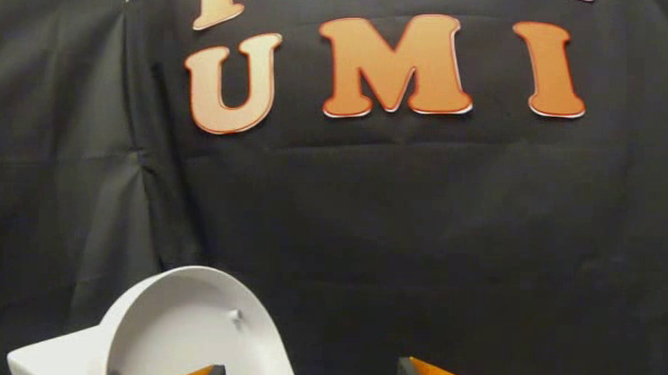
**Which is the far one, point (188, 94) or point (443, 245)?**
Point (188, 94).

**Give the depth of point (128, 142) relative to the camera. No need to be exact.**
About 44 inches.

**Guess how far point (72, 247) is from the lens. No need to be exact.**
About 34 inches.

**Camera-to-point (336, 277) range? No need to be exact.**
About 39 inches.

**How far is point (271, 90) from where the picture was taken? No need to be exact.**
About 41 inches.

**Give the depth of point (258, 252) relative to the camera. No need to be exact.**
About 42 inches.

